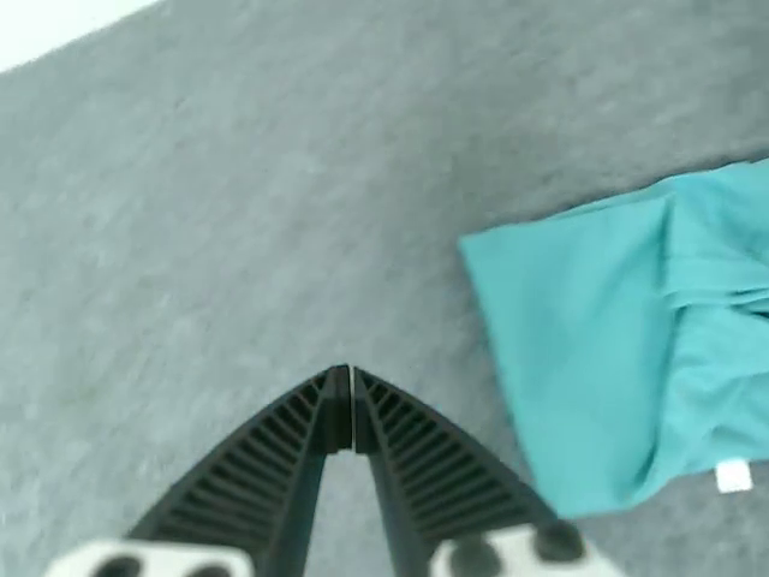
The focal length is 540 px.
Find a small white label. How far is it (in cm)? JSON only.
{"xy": [733, 474], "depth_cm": 27.4}
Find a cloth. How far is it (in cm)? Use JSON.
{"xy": [626, 303], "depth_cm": 27.7}
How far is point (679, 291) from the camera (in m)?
0.275
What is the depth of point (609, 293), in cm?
27.9
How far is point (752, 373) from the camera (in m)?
0.262
